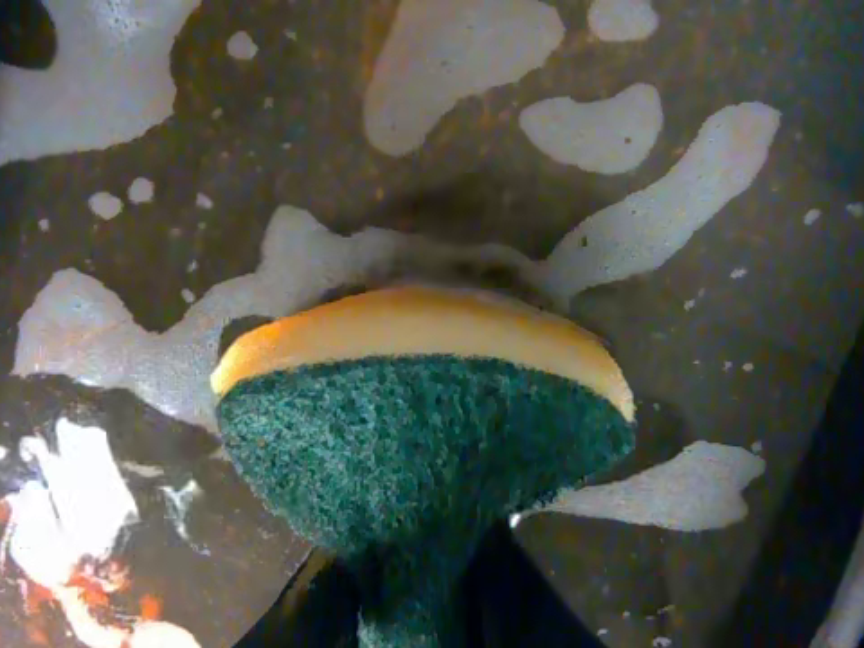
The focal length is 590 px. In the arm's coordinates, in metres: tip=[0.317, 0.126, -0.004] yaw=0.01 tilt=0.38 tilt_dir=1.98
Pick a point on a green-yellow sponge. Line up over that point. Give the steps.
Green-yellow sponge: at (423, 423)
Spot straight below the gripper: (420, 531)
Error right in the picture ≈ 0.003 m
Error up in the picture ≈ 0.024 m
Picture right, in the arm's axes = (cos(yaw), sin(yaw)) = (cos(0.01), sin(0.01)) = (1.000, 0.010)
Picture up, in the arm's axes = (-sin(yaw), cos(yaw)) = (-0.010, 1.000)
Move = error right × picture right + error up × picture up = 0.003 × (1.000, 0.010) + 0.024 × (-0.010, 1.000) = (0.003, 0.024) m
Goal = tip + move = (0.317, 0.126) + (0.003, 0.024) = (0.320, 0.150) m
Length of the move = √(0.003² + 0.024²) = 0.024 m
Already lined up (within 0.02 m)? 0.024 ≥ 0.02, so no
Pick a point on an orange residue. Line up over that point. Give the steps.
Orange residue: at (80, 582)
Spot straight below the gripper: (420, 531)
Error right in the picture ≈ -0.064 m
Error up in the picture ≈ -0.016 m
Picture right, in the arm's axes = (cos(yaw), sin(yaw)) = (cos(0.01), sin(0.01)) = (1.000, 0.010)
Picture up, in the arm's axes = (-sin(yaw), cos(yaw)) = (-0.010, 1.000)
Move = error right × picture right + error up × picture up = -0.064 × (1.000, 0.010) + (-0.016) × (-0.010, 1.000) = (-0.064, -0.017) m
Goal = tip + move = (0.317, 0.126) + (-0.064, -0.017) = (0.253, 0.109) m
Length of the move = √((-0.064)² + (-0.017)²) = 0.066 m
Already lined up (within 0.02 m)? 0.066 ≥ 0.02, so no
